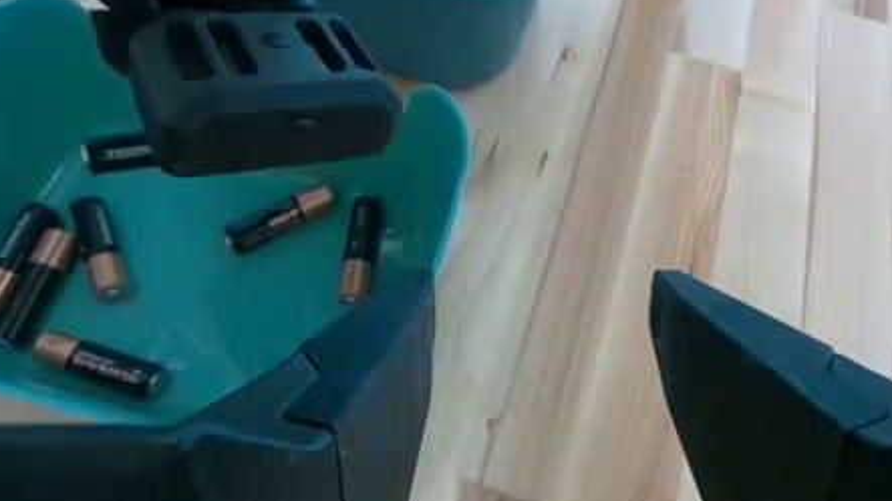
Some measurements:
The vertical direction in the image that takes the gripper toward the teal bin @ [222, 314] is down.
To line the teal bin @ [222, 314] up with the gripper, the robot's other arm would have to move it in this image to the right.
